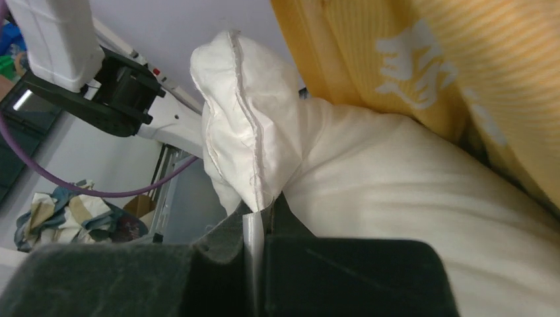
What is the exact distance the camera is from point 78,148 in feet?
6.862

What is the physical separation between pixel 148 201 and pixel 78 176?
1.707 feet

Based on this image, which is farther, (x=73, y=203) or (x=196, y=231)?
(x=73, y=203)

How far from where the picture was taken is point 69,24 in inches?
10.58

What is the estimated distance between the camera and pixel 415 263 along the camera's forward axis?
0.033m

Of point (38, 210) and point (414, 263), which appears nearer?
point (414, 263)

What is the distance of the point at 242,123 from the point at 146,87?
0.342m

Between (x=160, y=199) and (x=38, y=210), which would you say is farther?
(x=38, y=210)

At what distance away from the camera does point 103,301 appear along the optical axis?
0.097 ft

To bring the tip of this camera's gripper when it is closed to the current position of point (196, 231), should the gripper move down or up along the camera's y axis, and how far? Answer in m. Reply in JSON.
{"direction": "down", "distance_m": 0.164}

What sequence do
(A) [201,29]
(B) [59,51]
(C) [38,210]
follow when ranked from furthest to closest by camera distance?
(C) [38,210] > (A) [201,29] > (B) [59,51]

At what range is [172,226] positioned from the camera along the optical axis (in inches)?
32.30

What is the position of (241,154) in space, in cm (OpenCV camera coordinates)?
(-1.6, -0.3, 11.4)

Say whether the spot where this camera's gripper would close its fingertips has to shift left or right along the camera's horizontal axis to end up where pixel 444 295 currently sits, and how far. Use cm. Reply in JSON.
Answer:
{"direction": "right", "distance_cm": 2.6}

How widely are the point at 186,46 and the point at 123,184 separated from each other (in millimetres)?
1965

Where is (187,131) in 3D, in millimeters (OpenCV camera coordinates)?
(-136, -43, 416)

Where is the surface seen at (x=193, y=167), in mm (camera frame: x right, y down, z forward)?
(-280, 19, 919)

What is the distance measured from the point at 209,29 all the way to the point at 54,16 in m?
0.406

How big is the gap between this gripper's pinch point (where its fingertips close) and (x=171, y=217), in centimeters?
78.1

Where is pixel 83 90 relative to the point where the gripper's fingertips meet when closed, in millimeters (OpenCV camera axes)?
(-233, -104, 197)

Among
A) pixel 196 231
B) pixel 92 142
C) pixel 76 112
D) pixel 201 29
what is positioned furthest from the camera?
pixel 92 142

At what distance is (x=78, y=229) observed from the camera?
3.801 ft

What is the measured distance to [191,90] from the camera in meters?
0.767

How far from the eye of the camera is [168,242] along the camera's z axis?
79.2 cm

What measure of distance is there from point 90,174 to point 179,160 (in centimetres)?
152.4

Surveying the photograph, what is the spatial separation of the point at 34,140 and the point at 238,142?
2423mm

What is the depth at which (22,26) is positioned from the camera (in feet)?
0.884
